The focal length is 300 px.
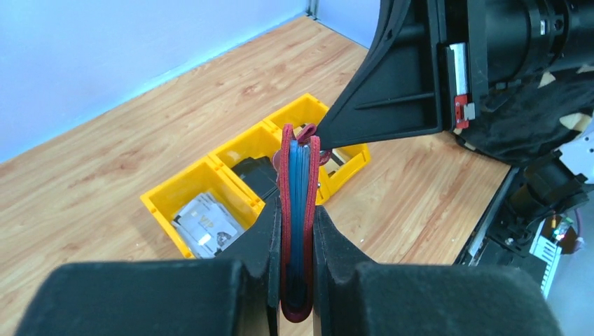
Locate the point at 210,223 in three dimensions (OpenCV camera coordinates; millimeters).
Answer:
(-146, 84, 481)

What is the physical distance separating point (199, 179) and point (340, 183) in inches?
9.45

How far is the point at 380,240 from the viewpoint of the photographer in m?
0.517

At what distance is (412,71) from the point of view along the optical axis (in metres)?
0.189

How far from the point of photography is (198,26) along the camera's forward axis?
2.328ft

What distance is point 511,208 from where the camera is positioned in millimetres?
553

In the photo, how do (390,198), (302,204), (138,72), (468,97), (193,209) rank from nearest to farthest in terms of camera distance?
(302,204), (468,97), (193,209), (390,198), (138,72)

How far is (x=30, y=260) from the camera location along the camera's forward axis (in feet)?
1.469

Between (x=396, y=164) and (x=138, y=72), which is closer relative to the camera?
(x=396, y=164)

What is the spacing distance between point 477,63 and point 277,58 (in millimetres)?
685

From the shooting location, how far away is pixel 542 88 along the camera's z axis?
0.502 m

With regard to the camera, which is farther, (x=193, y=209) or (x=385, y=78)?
(x=193, y=209)

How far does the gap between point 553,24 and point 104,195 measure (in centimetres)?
61.4

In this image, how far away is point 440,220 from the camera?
549 mm

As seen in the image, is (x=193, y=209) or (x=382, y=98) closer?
(x=382, y=98)

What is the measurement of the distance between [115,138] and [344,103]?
564mm

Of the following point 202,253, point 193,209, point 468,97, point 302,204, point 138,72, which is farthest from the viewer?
point 138,72

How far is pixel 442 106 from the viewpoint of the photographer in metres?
0.184

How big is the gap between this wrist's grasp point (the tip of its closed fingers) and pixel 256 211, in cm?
30.3

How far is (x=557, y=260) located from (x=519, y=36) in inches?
20.69

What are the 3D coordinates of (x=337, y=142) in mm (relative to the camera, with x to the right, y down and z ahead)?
(23, -19, 199)

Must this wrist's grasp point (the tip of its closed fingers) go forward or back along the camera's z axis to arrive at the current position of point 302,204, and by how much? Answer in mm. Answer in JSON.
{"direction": "back", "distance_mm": 33}

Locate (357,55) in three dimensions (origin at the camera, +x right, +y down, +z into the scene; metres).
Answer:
(0.152, -0.318, 0.831)

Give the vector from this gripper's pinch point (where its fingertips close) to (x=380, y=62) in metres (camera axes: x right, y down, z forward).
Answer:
(0.049, -0.086, 0.038)

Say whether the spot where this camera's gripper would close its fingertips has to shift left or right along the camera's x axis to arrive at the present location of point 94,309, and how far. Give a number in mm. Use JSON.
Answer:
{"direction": "left", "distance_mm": 21}

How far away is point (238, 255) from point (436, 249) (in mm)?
511

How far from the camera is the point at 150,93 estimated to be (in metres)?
0.676
